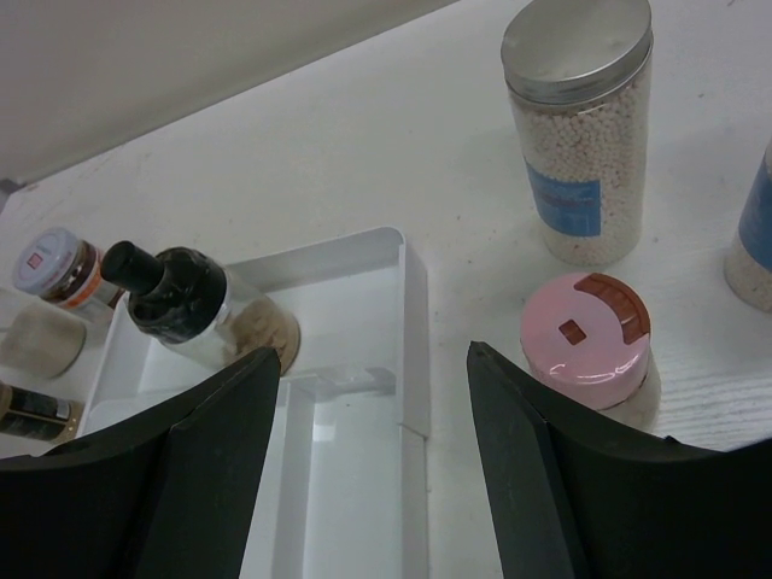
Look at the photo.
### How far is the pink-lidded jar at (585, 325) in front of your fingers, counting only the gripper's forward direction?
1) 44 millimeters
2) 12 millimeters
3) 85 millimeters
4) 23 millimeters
4

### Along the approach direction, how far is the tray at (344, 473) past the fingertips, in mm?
25 millimeters

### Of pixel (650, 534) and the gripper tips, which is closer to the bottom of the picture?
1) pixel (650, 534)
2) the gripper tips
1

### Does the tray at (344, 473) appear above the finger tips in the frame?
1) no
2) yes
1

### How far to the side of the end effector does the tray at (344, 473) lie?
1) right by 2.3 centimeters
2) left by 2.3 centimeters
2

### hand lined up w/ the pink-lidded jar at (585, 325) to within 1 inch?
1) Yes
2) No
2

